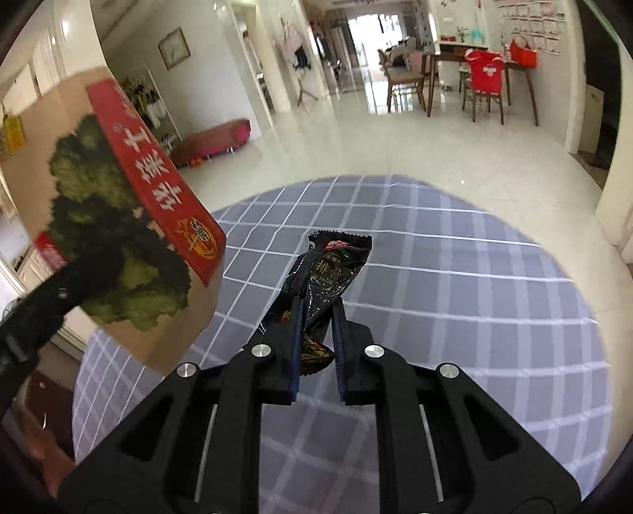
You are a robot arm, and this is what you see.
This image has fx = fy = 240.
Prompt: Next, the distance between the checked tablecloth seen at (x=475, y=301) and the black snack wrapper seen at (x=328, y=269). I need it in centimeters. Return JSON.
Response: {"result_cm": 10.3}

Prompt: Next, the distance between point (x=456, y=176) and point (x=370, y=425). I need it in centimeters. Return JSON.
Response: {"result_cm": 162.9}

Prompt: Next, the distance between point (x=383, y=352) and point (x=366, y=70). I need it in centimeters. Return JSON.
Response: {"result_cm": 505.4}

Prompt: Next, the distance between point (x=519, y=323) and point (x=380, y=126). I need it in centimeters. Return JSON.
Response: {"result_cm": 248.7}

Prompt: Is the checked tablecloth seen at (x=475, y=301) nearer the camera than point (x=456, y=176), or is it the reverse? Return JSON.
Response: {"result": "checked tablecloth seen at (x=475, y=301)"}

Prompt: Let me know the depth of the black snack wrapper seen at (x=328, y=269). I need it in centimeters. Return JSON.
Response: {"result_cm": 12.8}

